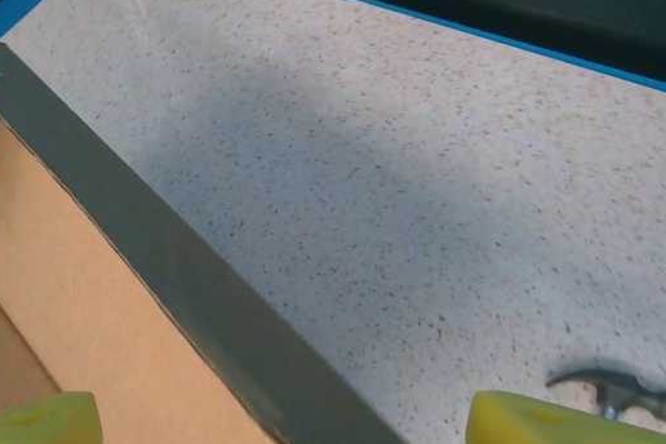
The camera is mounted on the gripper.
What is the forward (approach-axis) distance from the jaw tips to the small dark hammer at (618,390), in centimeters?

15.0

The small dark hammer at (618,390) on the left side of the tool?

No

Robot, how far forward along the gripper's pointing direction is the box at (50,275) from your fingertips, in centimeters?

16.9

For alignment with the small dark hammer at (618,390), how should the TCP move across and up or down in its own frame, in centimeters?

19.5 right; 13.9 down

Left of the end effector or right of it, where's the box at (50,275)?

left

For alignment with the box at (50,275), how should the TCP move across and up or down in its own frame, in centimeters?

12.6 left; 7.4 down

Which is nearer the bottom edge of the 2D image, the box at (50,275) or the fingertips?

The fingertips

